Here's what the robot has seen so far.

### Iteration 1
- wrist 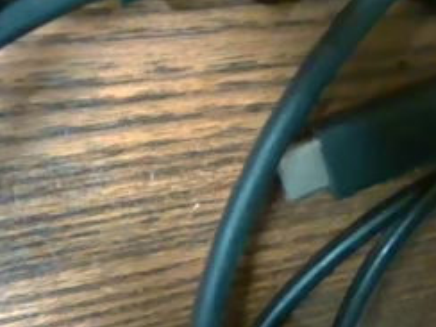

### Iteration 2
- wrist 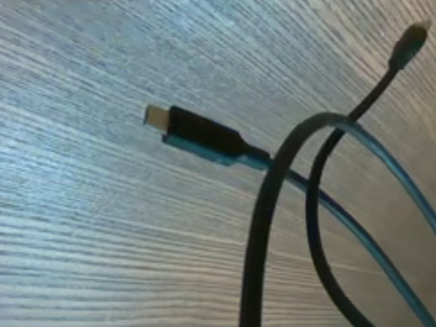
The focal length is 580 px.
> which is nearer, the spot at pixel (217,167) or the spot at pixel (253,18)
spot at pixel (253,18)
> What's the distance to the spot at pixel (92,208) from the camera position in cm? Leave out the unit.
25.6
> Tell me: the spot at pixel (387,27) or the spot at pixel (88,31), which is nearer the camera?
spot at pixel (88,31)
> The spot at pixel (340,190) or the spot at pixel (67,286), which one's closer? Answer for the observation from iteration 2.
spot at pixel (67,286)
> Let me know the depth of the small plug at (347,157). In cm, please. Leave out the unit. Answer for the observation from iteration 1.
7.8
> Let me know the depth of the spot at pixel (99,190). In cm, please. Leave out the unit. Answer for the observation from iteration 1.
8.2
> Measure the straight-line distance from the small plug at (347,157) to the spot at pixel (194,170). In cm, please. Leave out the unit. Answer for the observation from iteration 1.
2.2
